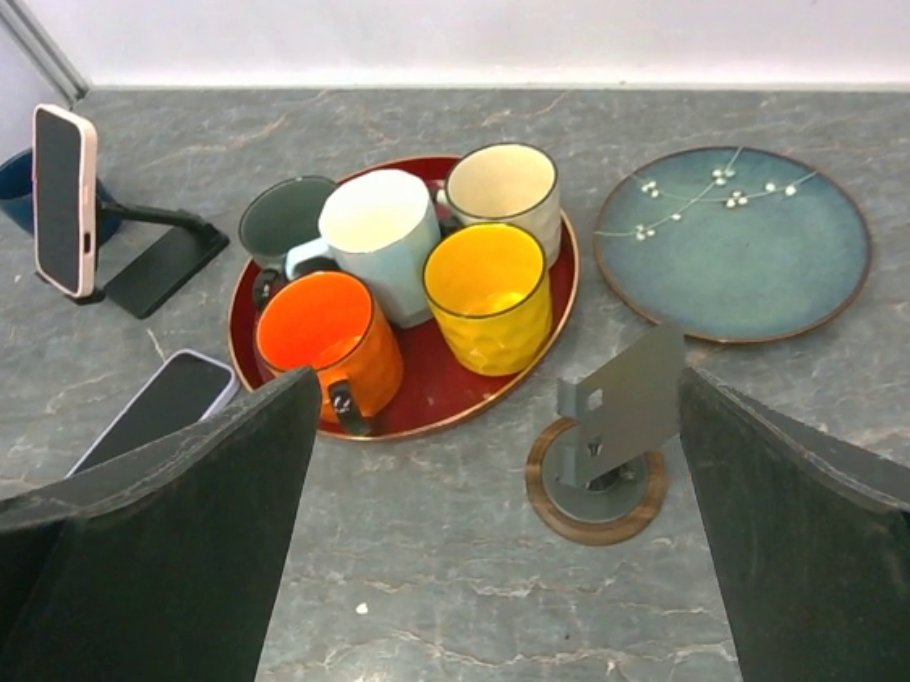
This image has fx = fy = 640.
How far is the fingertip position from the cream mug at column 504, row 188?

around 37.7 cm

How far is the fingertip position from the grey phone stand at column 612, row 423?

around 21.7 cm

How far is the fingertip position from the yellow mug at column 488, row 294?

around 36.5 cm

